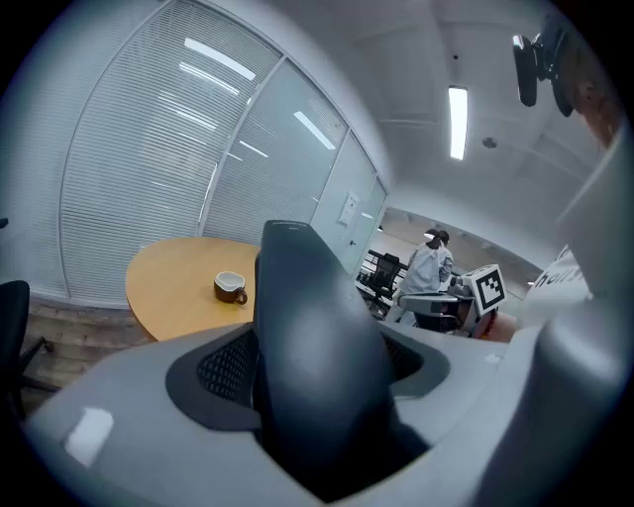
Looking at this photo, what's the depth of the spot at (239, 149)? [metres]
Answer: 0.85
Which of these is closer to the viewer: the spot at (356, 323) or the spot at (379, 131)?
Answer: spot at (356, 323)
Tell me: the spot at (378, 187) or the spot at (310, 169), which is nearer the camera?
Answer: spot at (310, 169)
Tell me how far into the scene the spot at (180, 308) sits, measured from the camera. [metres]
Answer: 0.30
